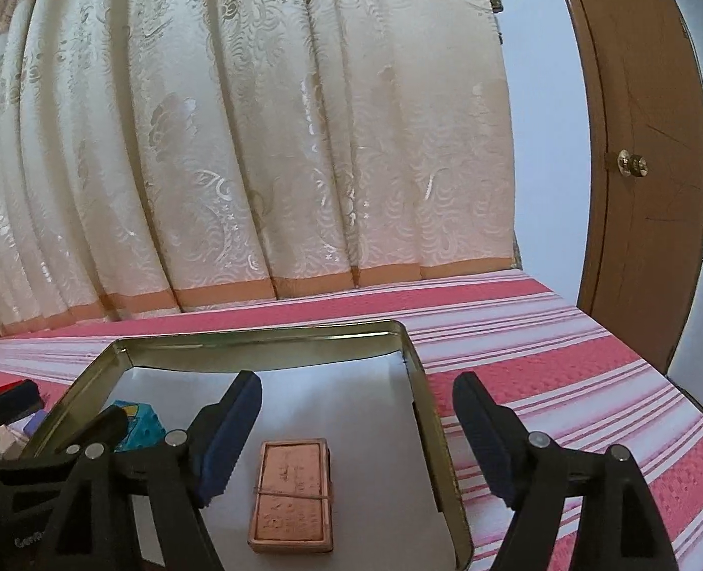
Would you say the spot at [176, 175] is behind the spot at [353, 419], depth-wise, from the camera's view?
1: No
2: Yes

2

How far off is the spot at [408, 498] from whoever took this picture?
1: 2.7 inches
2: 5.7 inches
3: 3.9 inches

2

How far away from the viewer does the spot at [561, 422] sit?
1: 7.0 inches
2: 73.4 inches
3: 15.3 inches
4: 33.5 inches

1

